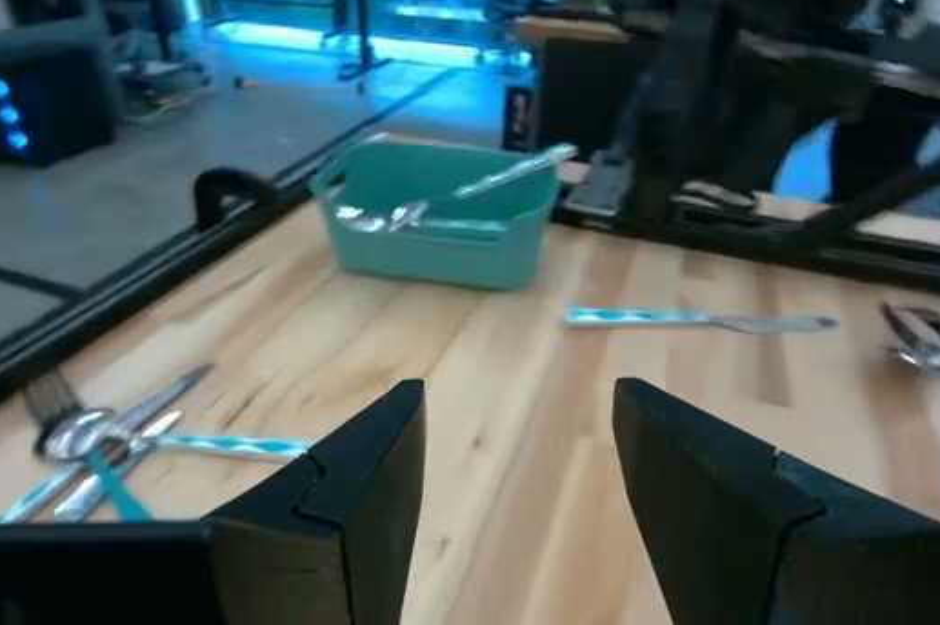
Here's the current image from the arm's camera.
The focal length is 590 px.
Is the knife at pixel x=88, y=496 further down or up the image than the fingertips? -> Down.
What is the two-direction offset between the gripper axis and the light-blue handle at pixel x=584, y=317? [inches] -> Right by 3.2 in, then down by 4.6 in.
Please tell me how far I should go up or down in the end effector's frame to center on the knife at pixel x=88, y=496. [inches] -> Down by 6.0 in.
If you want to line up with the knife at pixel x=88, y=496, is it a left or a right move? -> Left.
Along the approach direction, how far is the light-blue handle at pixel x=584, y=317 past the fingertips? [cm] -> 34.4 cm.
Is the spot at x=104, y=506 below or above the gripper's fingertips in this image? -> Below.
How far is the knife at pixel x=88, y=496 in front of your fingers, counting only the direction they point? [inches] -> 6.5 in.
